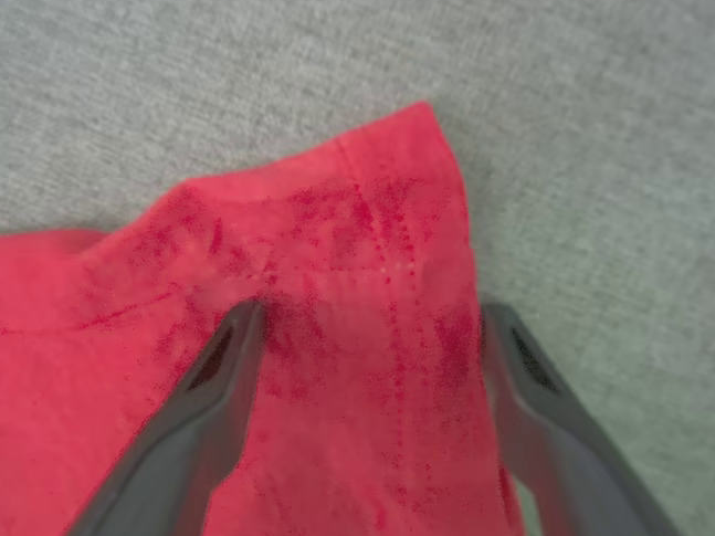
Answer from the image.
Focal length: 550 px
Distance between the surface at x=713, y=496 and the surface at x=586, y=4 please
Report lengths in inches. 4.0 in
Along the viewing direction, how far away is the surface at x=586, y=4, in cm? 10.3 cm
